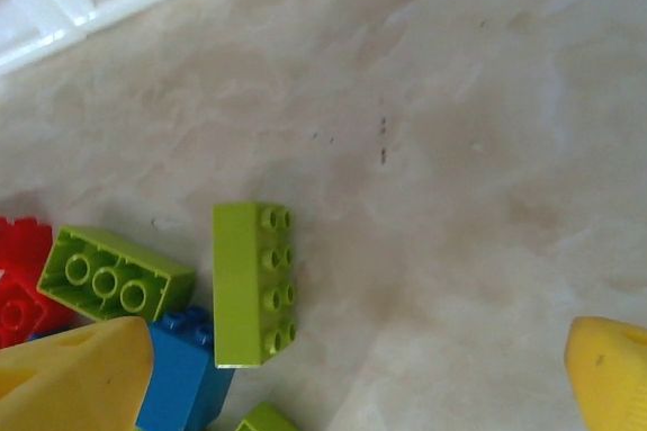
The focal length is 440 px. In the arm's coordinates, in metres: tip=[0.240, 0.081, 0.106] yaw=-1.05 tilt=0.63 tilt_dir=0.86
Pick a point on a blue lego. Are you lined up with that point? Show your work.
Blue lego: pixel (185, 397)
Spot straight below the gripper: (412, 285)
Gap right in the image ~ -0.086 m
Gap up in the image ~ -0.042 m
Image right, in the arm's axes = (cos(yaw), sin(yaw)) = (cos(-1.05), sin(-1.05)) = (0.498, -0.867)
Image up, in the arm's axes = (-sin(yaw), cos(yaw)) = (0.867, 0.498)
Move = gap right * image right + gap up * image up = -0.086 * (0.498, -0.867) + (-0.042) * (0.867, 0.498) = (-0.079, 0.054) m
Target = tip + move = (0.240, 0.081) + (-0.079, 0.054) = (0.161, 0.135) m
Length of the move = sqrt((-0.079)**2 + 0.054**2) = 0.096 m
Lined up (within 0.02 m)? 0.096 >= 0.02, so no
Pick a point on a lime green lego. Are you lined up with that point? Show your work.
Lime green lego: pixel (255, 328)
Spot straight below the gripper: (412, 285)
Gap right in the image ~ -0.056 m
Gap up in the image ~ -0.014 m
Image right, in the arm's axes = (cos(yaw), sin(yaw)) = (cos(-1.05), sin(-1.05)) = (0.498, -0.867)
Image up, in the arm's axes = (-sin(yaw), cos(yaw)) = (0.867, 0.498)
Move = gap right * image right + gap up * image up = -0.056 * (0.498, -0.867) + (-0.014) * (0.867, 0.498) = (-0.040, 0.042) m
Target = tip + move = (0.240, 0.081) + (-0.040, 0.042) = (0.200, 0.123) m
Length of the move = sqrt((-0.040)**2 + 0.042**2) = 0.058 m
Lined up (within 0.02 m)? 0.058 >= 0.02, so no
